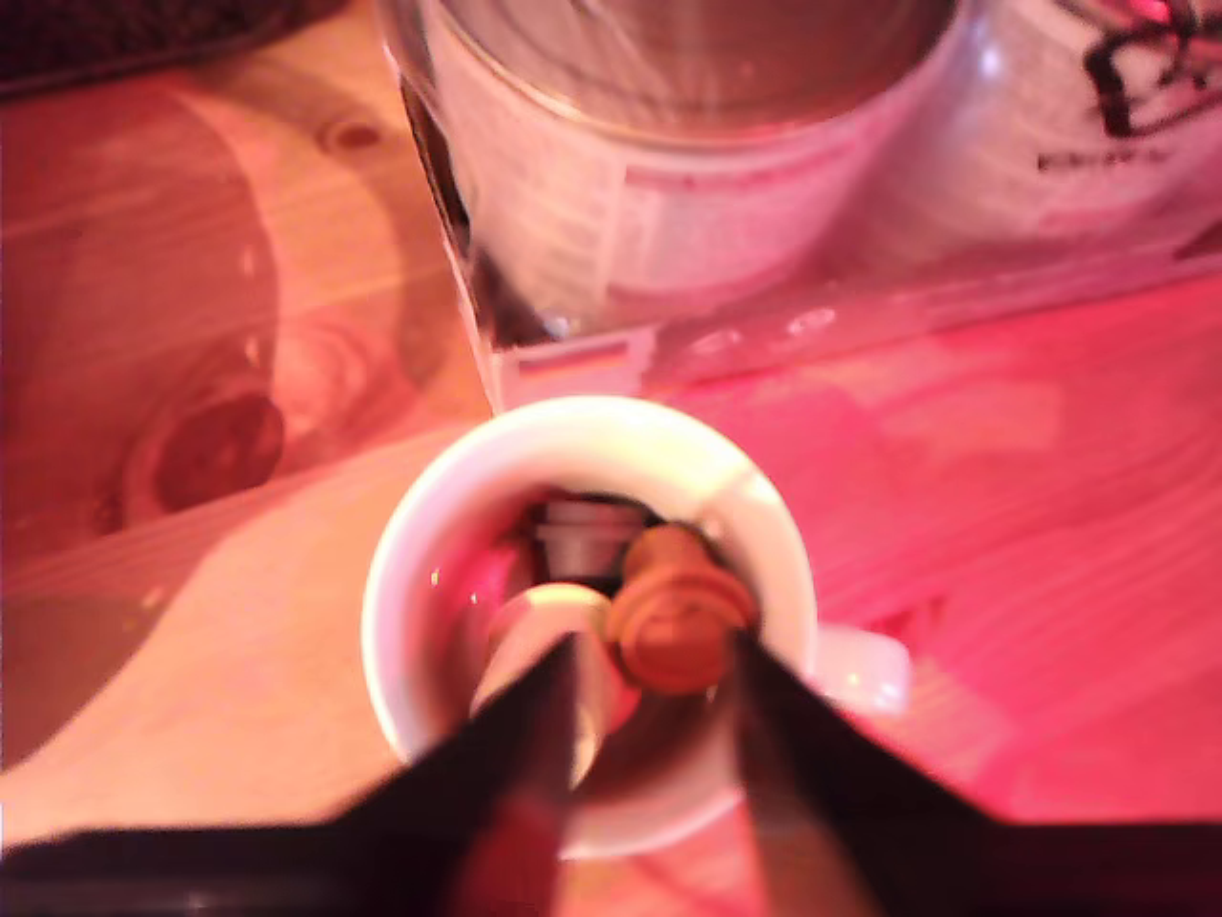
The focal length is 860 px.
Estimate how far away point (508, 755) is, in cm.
9.0
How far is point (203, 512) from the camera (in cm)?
23.1
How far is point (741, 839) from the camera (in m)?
0.22
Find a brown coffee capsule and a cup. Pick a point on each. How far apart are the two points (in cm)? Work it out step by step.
Brown coffee capsule: at (673, 616), depth ≈ 17.2 cm
Cup: at (587, 444), depth ≈ 17.3 cm
Difference in the image plane ≈ 3.9 cm
Depth difference = 17.3 − 17.2 = 0.1 cm
Distance = √(difference in the image plane² + depth difference²) = √(3.9² + 0.1²) = 3.9 cm
